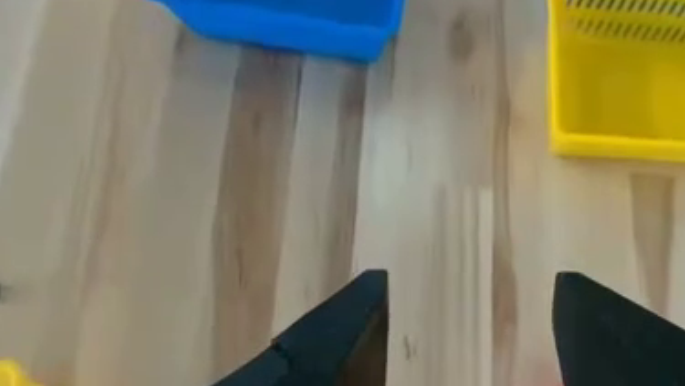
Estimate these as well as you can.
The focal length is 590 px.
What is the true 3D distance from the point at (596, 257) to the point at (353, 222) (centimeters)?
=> Approx. 16.1 centimeters
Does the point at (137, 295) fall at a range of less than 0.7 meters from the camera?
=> Yes
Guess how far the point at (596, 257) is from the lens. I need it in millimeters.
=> Approx. 370 millimeters
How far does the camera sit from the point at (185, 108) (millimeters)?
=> Approx. 413 millimeters
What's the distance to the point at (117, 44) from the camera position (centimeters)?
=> Approx. 42.9 centimeters
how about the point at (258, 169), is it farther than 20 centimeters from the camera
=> Yes
